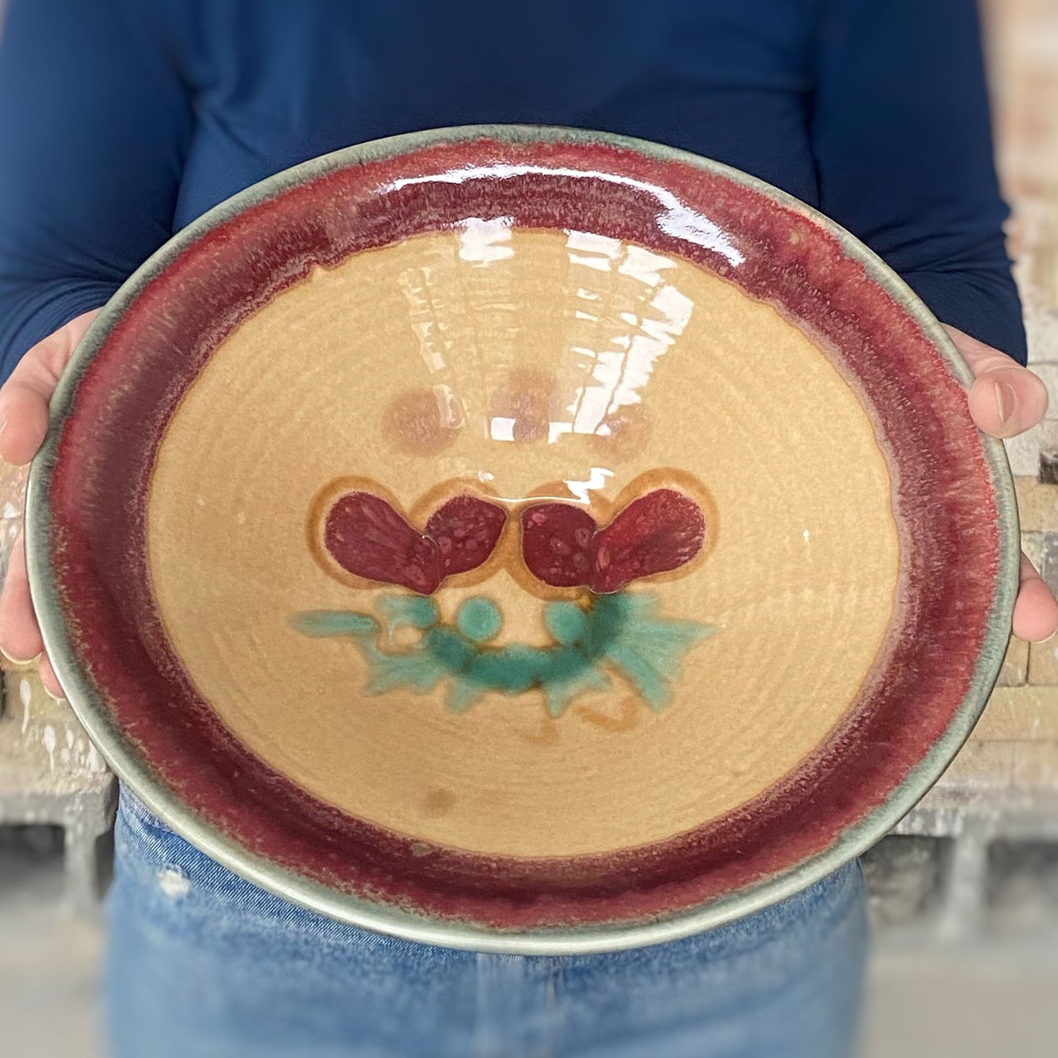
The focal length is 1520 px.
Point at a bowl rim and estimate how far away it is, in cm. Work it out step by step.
Position in the image: (402, 917)
Opposite edges: (24, 532), (1002, 658)
Apparent size = sqrt((1002 - 24)^2 + (658 - 532)^2) = 986 px
True size: about 31.5 cm
Distance from the camera = focal length * true size / apparent size = 1520 * 31.5 / 986 = 48.6 cm
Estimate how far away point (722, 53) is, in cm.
64.7
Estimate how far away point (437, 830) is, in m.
0.50
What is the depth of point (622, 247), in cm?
54.3
